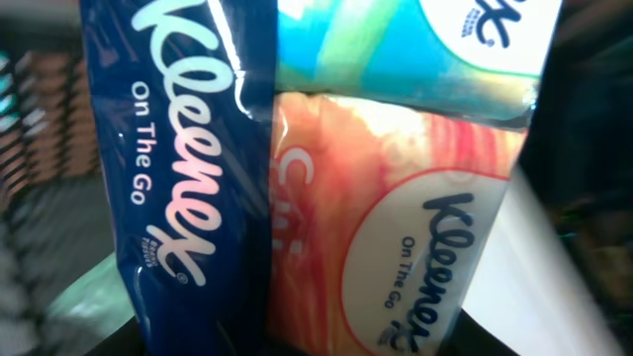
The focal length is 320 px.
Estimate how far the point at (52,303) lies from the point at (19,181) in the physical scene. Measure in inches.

5.5

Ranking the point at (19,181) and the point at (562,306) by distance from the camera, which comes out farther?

point at (562,306)

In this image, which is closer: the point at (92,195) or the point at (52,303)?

point at (52,303)

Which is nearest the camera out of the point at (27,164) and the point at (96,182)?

point at (27,164)

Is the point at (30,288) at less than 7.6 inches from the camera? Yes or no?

No.

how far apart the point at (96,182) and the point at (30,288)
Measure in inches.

5.4

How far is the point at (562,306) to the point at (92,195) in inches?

23.4

